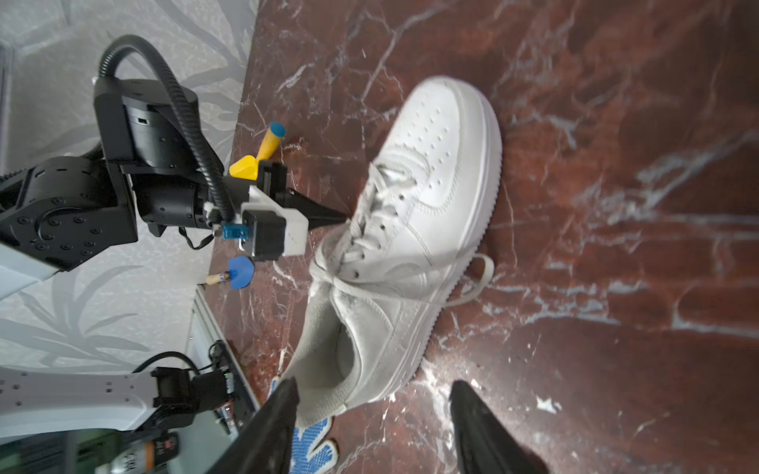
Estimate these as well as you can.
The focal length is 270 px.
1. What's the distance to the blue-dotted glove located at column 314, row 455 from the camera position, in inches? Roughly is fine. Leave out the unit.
14
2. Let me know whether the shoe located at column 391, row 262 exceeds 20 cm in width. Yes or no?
no
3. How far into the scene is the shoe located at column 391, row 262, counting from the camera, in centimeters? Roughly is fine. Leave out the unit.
20
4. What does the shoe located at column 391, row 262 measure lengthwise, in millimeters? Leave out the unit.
259
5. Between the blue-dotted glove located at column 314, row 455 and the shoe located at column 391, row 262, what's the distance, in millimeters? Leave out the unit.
308
